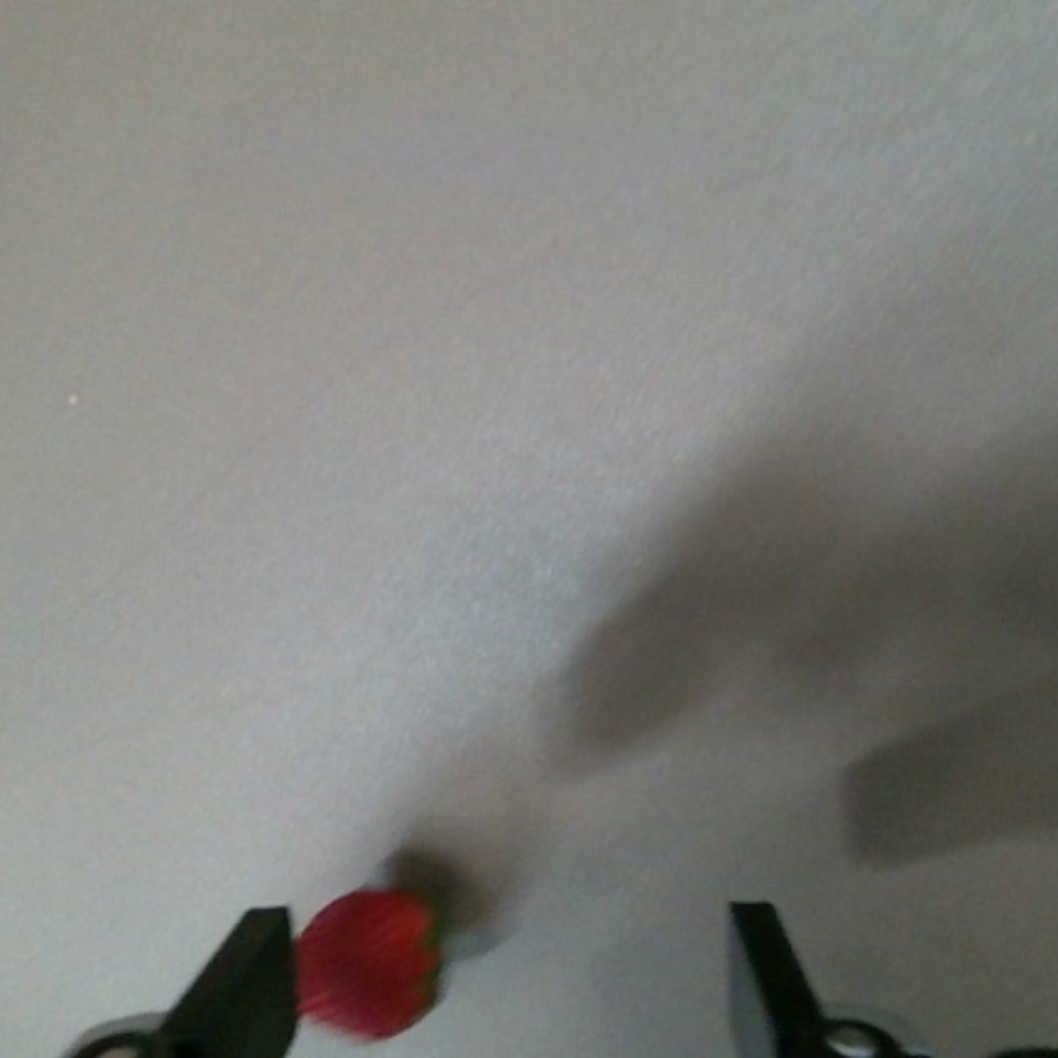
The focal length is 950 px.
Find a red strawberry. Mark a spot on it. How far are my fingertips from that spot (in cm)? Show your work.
Where the fingertips would meet: pixel (512, 936), depth ≈ 16.4 cm
Red strawberry: pixel (368, 956), depth ≈ 18.3 cm
Forward = object depth - fingertip depth = 18.3 - 16.4 = 1.9 cm
Right of the fingertips ≈ -2.9 cm
Down from the fingertips ≈ 1.1 cm
Distance = √(forward² + right² + down²) = √(1.9² + (-2.9)² + 1.1²) = 3.6 cm
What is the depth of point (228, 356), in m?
0.184
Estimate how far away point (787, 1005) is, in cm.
12.0
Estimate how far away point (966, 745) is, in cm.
15.7
